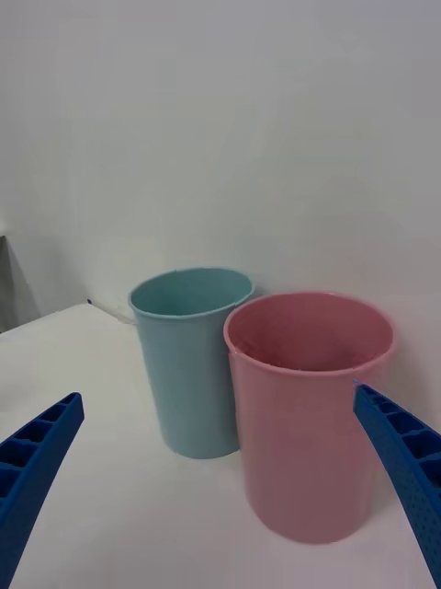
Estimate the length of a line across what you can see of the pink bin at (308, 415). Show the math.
Real size ≈ 26.6 cm
Edges: (303, 291), (338, 540)
Apparent size = √((338 - 303)² + (540 - 291)²) = 251 px
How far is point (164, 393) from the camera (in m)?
0.456
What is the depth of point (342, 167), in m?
0.377
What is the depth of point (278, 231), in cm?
46.4
